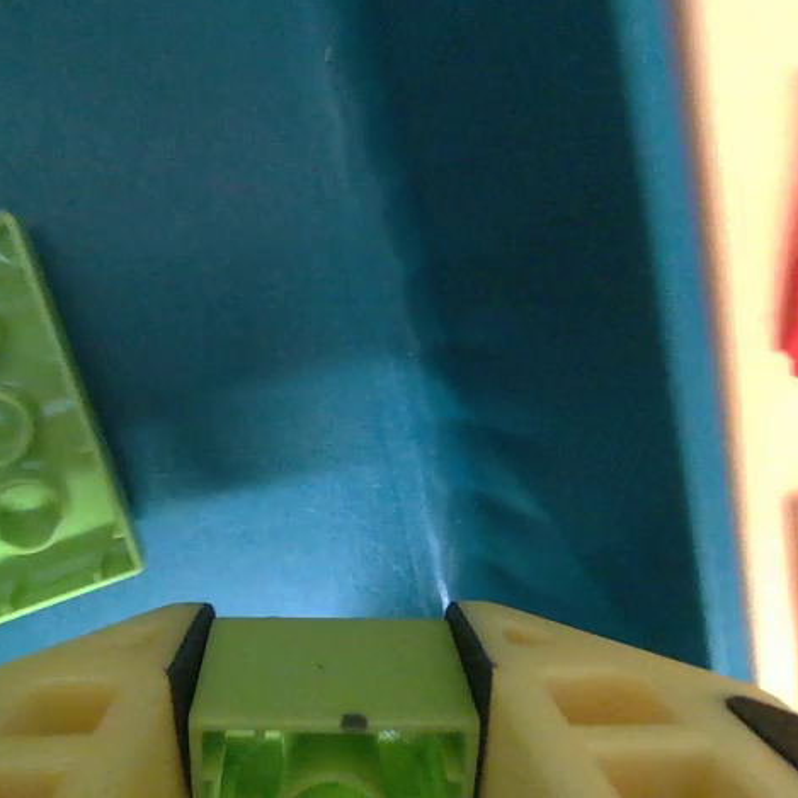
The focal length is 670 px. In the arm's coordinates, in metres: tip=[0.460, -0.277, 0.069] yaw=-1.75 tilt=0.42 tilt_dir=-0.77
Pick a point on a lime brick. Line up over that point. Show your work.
Lime brick: at (334, 705)
Where the gripper would land: (329, 633)
Offset right in the picture: about -0.004 m
Offset up in the picture: about -0.001 m
Picture right, in the arm's axes = (cos(yaw), sin(yaw)) = (cos(-1.75), sin(-1.75)) = (-0.178, -0.984)
Picture up, in the arm's axes = (-sin(yaw), cos(yaw)) = (0.984, -0.178)
Move = offset right * picture right + offset up * picture up = -0.004 * (-0.178, -0.984) + (-0.001) * (0.984, -0.178) = (0.000, 0.004) m
New position = tip + move = (0.460, -0.277) + (0.000, 0.004) = (0.460, -0.273) m
Length of the move = sqrt(0.000^2 + 0.004^2) = 0.004 m
Lined up already (within 0.02 m)? 0.004 < 0.02, so yes
